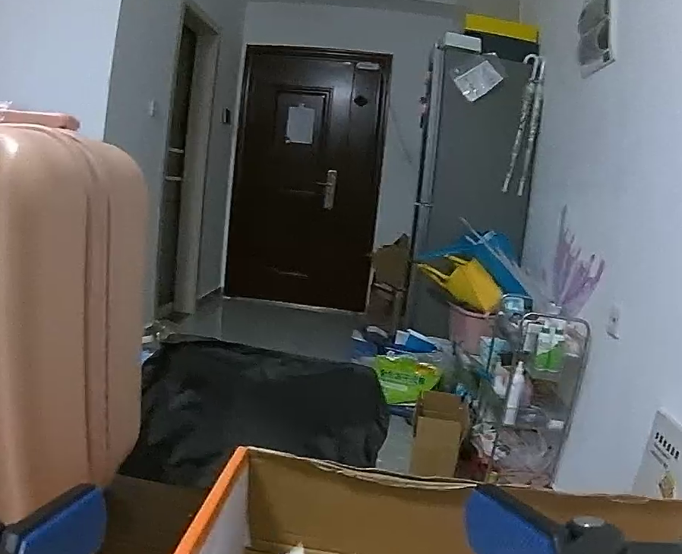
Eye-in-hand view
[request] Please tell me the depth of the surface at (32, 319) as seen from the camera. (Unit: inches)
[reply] Approx. 9.1 inches
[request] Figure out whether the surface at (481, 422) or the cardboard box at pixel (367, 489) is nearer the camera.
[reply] The cardboard box at pixel (367, 489)
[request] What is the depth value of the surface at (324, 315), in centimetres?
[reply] Approx. 459.6 centimetres
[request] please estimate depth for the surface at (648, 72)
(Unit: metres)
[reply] Approx. 1.479 metres
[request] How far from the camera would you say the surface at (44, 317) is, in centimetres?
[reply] Approx. 23.7 centimetres
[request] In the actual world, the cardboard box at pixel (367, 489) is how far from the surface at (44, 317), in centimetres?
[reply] Approx. 19.9 centimetres
